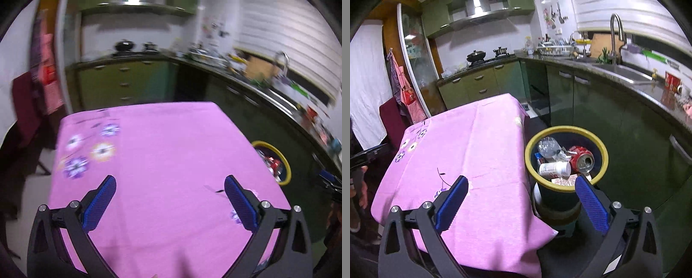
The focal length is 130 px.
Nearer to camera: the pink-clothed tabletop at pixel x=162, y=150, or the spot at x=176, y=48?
the pink-clothed tabletop at pixel x=162, y=150
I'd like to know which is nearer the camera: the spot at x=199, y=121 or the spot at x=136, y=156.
the spot at x=136, y=156
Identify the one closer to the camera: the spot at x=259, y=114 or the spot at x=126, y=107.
the spot at x=126, y=107
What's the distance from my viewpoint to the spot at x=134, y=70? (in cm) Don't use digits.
one hundred fifty-four centimetres
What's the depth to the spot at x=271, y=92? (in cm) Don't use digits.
eighty-eight centimetres
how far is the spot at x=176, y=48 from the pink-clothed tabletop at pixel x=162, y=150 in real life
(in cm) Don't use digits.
two hundred forty-four centimetres
